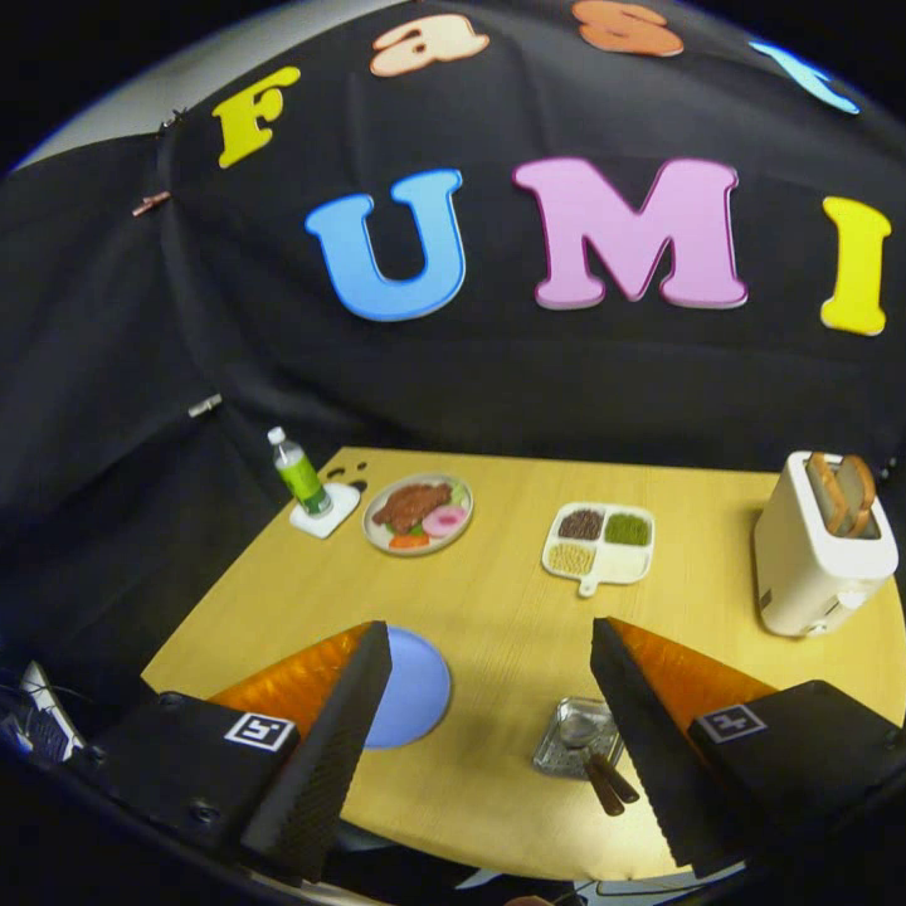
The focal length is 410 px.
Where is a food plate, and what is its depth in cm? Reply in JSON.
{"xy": [417, 542], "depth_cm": 66.0}
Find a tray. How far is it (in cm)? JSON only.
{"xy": [618, 564], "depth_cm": 54.6}
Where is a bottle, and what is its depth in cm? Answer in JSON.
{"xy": [295, 467], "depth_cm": 70.4}
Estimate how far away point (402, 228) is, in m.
0.615
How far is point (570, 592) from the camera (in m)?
0.539
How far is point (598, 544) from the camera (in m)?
0.588
